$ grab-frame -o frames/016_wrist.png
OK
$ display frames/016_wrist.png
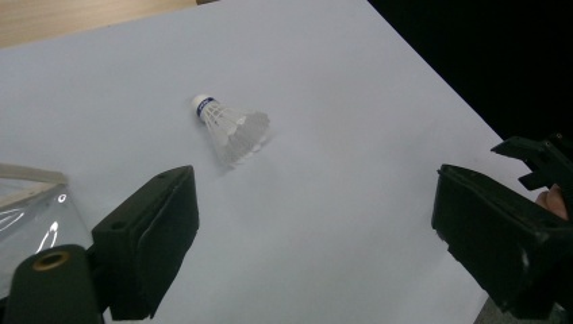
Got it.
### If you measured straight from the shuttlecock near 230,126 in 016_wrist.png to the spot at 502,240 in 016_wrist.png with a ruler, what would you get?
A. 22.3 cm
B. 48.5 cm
A. 22.3 cm

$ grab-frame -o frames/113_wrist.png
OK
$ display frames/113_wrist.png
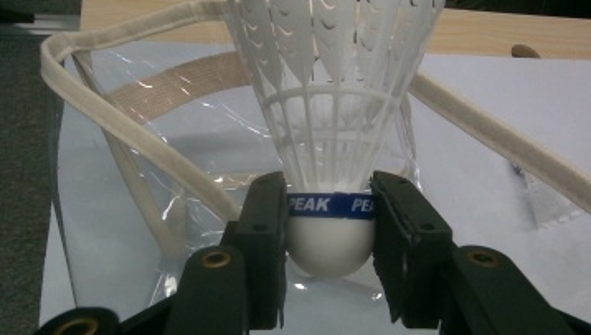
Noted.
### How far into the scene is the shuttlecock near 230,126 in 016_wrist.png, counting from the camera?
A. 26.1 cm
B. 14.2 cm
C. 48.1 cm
A. 26.1 cm

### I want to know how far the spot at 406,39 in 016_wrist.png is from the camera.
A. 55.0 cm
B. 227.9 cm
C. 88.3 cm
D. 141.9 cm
A. 55.0 cm

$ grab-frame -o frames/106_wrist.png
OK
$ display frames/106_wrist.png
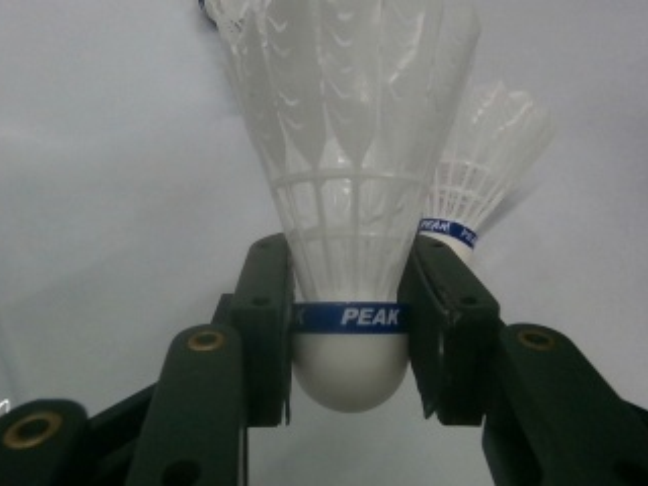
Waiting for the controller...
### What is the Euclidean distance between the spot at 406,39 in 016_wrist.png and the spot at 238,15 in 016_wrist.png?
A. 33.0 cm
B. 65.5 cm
A. 33.0 cm

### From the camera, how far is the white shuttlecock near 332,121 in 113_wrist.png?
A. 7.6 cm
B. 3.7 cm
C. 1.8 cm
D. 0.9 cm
A. 7.6 cm

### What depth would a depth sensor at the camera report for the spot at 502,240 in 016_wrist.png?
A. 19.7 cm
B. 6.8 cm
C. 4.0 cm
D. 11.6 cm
B. 6.8 cm

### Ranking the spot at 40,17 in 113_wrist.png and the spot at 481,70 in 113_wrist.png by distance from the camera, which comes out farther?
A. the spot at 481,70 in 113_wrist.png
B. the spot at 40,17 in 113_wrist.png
B. the spot at 40,17 in 113_wrist.png

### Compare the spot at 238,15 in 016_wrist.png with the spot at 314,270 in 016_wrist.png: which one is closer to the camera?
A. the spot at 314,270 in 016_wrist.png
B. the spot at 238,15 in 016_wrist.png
A. the spot at 314,270 in 016_wrist.png

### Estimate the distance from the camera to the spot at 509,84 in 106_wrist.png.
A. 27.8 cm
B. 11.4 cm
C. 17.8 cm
A. 27.8 cm

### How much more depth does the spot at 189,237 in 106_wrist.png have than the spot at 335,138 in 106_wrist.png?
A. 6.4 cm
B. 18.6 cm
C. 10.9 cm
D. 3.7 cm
C. 10.9 cm

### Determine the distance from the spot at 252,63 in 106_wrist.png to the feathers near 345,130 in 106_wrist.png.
2.0 cm

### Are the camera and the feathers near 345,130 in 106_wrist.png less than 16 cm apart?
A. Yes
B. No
A. Yes

